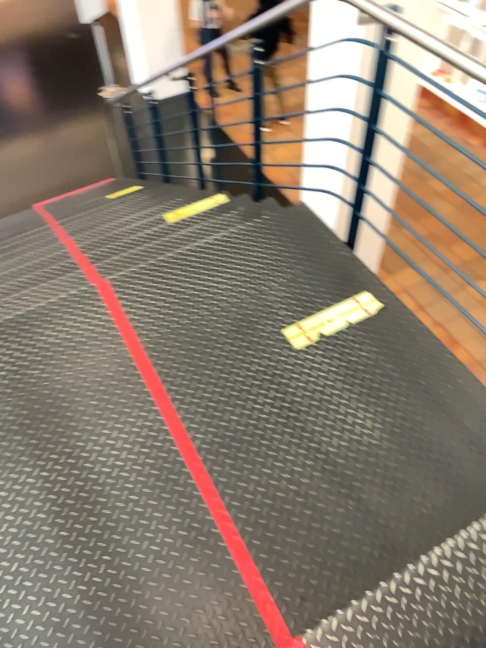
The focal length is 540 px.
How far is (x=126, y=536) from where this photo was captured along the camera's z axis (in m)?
1.62

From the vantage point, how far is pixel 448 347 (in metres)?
1.99

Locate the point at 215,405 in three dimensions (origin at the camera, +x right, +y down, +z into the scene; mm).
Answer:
(-93, 306, 1887)

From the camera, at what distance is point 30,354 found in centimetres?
209

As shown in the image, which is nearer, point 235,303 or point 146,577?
point 146,577

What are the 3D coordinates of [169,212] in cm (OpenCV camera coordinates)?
(-45, -65, 337)

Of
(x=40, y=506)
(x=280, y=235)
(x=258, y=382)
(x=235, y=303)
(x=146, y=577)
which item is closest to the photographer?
(x=146, y=577)

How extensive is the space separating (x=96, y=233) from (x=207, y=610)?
234 cm

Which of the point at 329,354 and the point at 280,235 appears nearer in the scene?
the point at 329,354

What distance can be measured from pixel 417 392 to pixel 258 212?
135 cm

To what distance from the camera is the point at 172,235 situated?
2754 millimetres

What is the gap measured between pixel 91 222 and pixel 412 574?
298 cm

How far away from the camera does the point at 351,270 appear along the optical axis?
2238 mm

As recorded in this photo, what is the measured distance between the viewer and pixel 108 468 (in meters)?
1.75

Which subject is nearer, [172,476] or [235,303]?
[172,476]

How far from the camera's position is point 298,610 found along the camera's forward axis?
58.0 inches

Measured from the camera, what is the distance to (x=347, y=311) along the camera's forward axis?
83.8 inches

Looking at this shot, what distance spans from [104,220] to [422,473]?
272 cm

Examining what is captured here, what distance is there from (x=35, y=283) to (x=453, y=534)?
2287 mm

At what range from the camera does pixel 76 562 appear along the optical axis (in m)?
1.58

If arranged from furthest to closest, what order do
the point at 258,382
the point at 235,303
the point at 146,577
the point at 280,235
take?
the point at 280,235, the point at 235,303, the point at 258,382, the point at 146,577

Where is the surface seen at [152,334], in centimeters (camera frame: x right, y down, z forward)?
(-35, 7, 210)

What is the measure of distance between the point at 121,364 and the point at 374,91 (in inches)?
53.4
